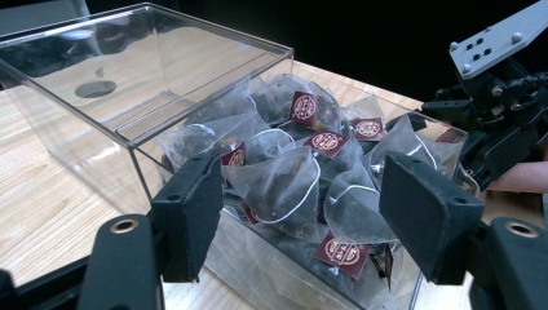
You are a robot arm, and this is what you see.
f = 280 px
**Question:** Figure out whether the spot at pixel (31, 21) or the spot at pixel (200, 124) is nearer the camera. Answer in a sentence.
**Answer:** Pretty sure it's the spot at pixel (200, 124).

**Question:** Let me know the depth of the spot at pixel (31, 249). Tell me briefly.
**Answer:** Roughly 20.9 cm from the viewpoint.

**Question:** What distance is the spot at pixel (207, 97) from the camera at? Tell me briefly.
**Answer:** 17.5 cm, roughly.

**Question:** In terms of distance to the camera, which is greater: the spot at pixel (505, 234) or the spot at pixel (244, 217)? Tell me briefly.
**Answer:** The spot at pixel (244, 217), by depth.

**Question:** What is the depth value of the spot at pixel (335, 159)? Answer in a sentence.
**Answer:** It's roughly 16.1 cm from the lens.

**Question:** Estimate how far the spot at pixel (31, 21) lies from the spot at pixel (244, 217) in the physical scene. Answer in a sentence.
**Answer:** I get 181.6 cm.

